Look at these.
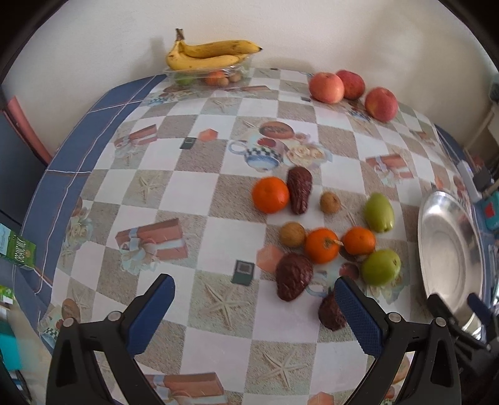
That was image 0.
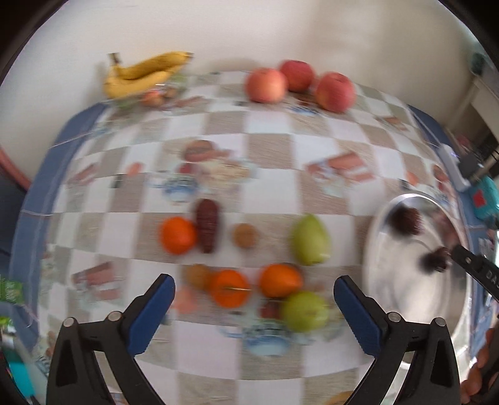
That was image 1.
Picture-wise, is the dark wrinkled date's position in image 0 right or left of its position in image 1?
right
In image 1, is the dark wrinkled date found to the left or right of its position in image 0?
left
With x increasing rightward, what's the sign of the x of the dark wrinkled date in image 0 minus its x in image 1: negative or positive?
positive
